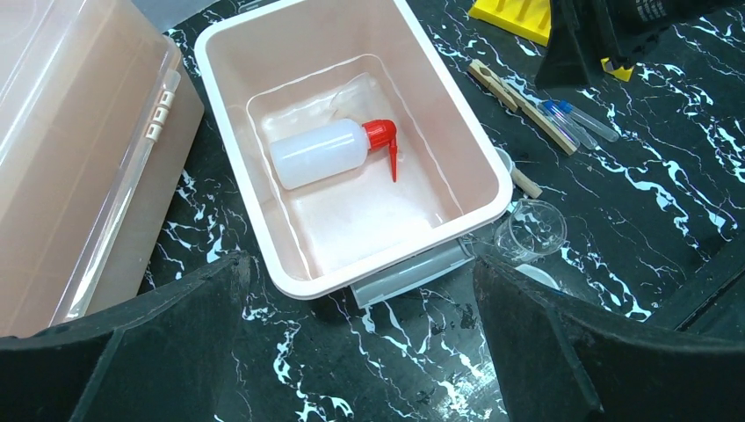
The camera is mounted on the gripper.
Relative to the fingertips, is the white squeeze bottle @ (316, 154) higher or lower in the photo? higher
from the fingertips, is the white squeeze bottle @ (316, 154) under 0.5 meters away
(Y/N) Y
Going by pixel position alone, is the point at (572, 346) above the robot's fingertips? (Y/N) N
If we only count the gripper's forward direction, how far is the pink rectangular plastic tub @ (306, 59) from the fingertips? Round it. 35 centimeters
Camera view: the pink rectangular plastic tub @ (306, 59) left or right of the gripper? left
